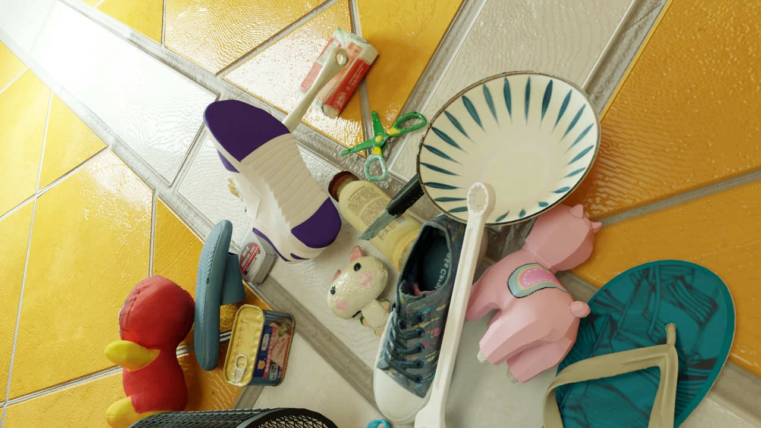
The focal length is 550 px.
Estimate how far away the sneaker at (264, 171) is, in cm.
71.5
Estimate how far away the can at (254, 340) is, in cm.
69.7
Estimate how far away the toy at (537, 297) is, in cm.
49.7
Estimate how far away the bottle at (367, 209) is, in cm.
64.5
